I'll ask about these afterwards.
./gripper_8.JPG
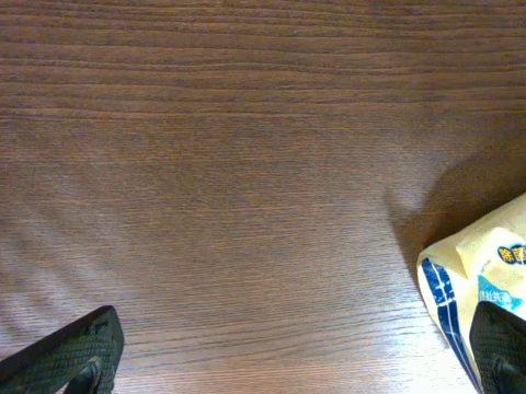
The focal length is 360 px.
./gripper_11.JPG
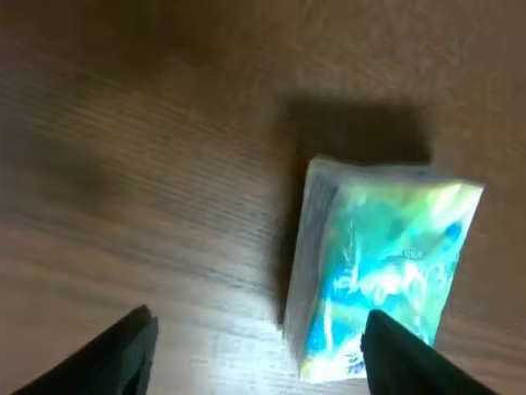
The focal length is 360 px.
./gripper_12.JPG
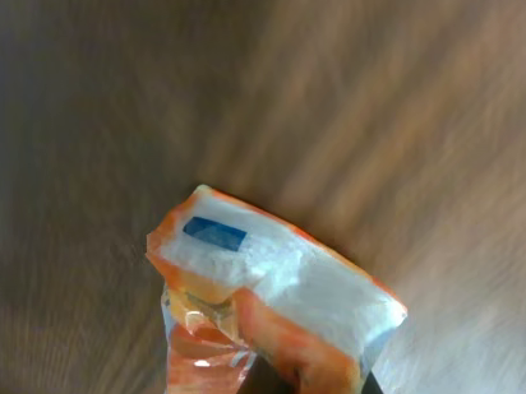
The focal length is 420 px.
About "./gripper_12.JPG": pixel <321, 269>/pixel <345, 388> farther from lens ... Pixel <321, 269>
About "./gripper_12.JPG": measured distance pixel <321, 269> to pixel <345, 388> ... 2.8 centimeters
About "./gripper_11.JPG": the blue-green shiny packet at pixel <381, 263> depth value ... 11.2 centimeters
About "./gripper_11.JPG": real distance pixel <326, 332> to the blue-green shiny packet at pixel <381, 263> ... 2.9 centimeters
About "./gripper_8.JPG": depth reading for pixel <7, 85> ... 18.7 centimeters
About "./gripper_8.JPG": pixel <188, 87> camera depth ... 18.6 centimeters
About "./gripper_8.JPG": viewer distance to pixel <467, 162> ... 19.9 centimeters
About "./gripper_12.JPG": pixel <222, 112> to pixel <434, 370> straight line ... 8.0 centimeters
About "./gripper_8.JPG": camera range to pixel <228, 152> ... 19.8 centimeters
